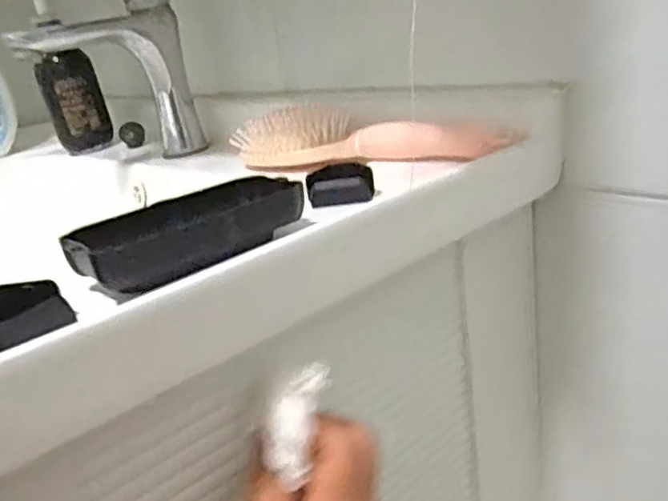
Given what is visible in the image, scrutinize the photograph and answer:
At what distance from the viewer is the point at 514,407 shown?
0.50m

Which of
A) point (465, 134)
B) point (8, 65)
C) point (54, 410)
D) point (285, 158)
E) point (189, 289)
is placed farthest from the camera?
point (8, 65)

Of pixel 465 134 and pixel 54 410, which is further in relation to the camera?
pixel 465 134

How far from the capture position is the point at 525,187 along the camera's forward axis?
1.325 ft

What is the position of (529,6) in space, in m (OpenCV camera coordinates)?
(0.172, -0.215, 0.559)

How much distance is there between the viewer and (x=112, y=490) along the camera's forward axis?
0.27 meters

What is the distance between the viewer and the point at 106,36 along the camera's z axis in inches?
23.16

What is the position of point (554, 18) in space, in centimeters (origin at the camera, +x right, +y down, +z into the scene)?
(19.3, -20.3, 55.4)

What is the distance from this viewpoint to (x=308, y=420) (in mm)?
292

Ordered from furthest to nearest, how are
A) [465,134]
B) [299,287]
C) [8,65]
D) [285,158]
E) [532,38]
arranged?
[8,65]
[532,38]
[285,158]
[465,134]
[299,287]

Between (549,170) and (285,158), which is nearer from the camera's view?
(549,170)

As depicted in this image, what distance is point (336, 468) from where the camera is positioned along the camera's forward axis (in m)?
0.29

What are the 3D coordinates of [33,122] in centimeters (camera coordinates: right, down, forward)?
(-42.8, -18.3, 90.2)

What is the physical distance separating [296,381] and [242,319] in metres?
0.05

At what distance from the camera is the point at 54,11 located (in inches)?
29.04

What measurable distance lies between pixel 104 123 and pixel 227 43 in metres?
0.19

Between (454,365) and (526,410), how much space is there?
0.355ft

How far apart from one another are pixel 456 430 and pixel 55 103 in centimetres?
57.6

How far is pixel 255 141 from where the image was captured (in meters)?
0.52

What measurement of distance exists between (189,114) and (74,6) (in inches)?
9.37

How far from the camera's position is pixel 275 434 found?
29.2 centimetres

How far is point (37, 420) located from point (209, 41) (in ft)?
1.89

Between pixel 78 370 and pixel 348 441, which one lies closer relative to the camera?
pixel 78 370
